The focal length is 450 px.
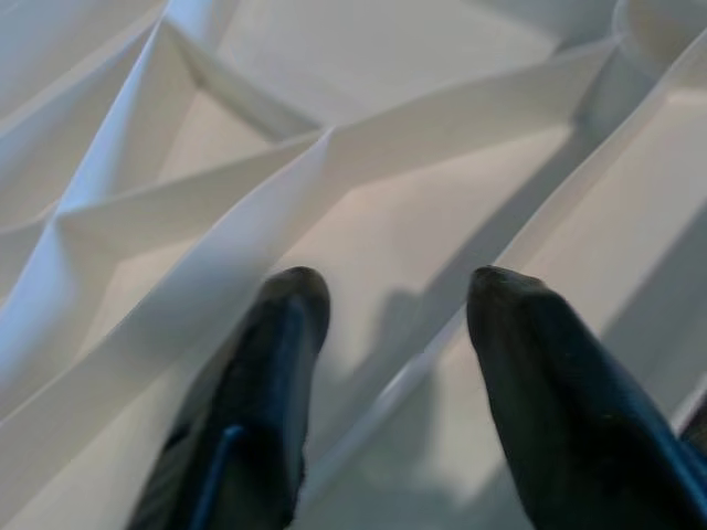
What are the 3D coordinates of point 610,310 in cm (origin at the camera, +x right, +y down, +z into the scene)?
(7.5, 1.5, 13.4)

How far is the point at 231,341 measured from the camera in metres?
0.074

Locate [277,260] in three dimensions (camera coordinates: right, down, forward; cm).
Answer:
(-3.0, -0.1, 16.7)

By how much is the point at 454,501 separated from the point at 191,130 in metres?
0.180

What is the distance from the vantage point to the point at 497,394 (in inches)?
3.18

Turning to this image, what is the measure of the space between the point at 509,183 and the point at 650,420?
0.120 meters

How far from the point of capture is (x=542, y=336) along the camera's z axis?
6.8cm

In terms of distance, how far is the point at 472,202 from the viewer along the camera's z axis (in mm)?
166

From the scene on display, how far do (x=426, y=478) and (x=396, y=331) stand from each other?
45 millimetres

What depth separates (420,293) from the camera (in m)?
0.154

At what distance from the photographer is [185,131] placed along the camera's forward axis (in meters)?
0.204

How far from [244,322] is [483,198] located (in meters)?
0.115

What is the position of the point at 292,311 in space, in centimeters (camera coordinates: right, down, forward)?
(-1.1, 0.8, 7.5)

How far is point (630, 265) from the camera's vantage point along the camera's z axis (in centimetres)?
13.9

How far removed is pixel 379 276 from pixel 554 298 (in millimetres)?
89

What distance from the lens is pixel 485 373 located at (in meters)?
0.090

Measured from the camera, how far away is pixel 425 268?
158 millimetres
